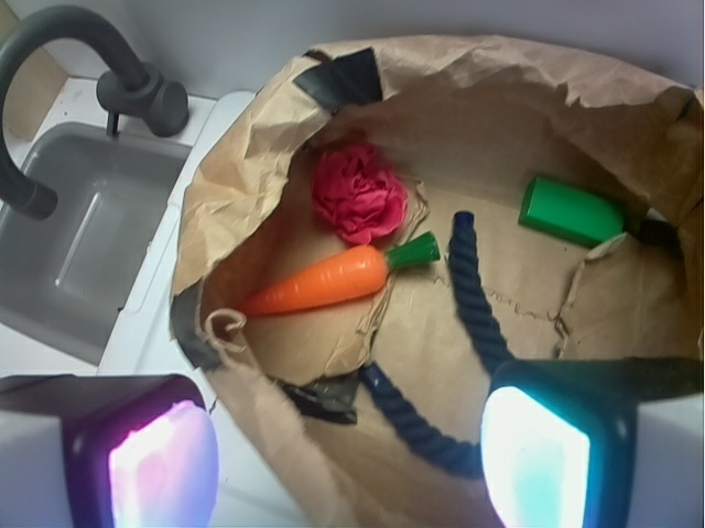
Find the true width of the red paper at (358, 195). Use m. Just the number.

0.053

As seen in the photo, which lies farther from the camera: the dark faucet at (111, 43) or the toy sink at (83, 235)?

toy sink

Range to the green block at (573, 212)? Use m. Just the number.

0.218

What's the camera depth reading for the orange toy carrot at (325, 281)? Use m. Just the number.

0.210

